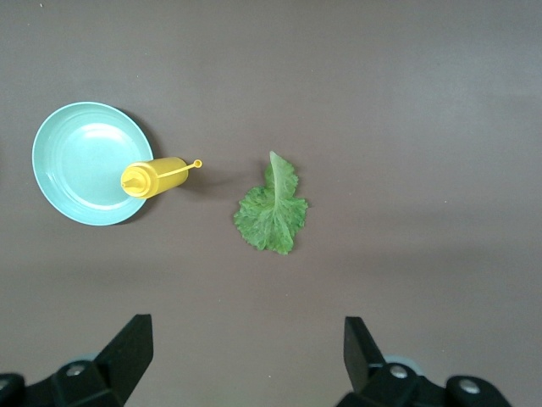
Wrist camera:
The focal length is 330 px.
Operator: Is the end effector's horizontal position to the right of the yellow squeeze bottle? Reply YES or NO.
Robot: YES
Operator: If the yellow squeeze bottle were picked up and set down at the leaf, which way would it have moved across the image: left or right?
Robot: right
Operator: To narrow the gap to the yellow squeeze bottle, which vertical direction should the gripper move in the picture?
Robot: up
Operator: If the gripper moves 51 cm straight forward, do its fingertips undershoot the position level with the leaf? Reply YES or NO.
Robot: NO
